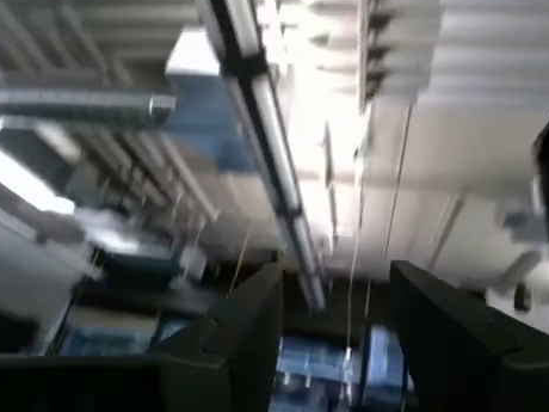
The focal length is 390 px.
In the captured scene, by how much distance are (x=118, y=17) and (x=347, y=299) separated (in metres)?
3.141

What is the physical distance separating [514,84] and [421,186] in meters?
0.934

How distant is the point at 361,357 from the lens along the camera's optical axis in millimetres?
3668

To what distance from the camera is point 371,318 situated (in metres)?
3.795

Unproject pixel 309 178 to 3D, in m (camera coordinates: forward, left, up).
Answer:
(2.594, -0.240, 0.183)

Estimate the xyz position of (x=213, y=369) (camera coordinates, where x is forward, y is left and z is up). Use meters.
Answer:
(0.050, 0.008, -0.021)

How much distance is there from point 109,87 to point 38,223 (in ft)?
7.521

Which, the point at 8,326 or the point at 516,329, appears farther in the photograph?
the point at 8,326

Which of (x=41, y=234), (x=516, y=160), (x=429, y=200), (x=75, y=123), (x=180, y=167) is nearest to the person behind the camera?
(x=516, y=160)

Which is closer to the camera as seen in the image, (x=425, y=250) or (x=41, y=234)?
(x=425, y=250)

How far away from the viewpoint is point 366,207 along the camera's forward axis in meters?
2.793

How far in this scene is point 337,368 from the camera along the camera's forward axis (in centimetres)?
371.4

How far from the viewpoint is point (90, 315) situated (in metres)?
4.342

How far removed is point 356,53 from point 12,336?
4.226 meters

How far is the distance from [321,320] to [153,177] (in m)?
2.130

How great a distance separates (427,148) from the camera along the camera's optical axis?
2142mm

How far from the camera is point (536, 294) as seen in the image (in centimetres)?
343.3

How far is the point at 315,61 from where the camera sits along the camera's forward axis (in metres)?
1.751

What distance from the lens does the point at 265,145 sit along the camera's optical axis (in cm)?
153.4

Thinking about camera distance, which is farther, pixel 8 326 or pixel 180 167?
pixel 8 326

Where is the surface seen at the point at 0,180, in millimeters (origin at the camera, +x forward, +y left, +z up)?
(3034, 2067, 188)

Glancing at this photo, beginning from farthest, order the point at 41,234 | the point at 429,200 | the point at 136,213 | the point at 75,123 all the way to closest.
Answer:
1. the point at 41,234
2. the point at 136,213
3. the point at 429,200
4. the point at 75,123

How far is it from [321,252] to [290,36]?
2.217 meters
